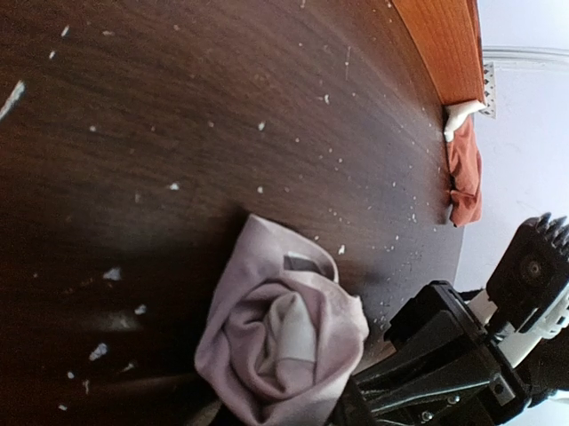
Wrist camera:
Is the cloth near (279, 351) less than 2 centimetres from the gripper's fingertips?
no
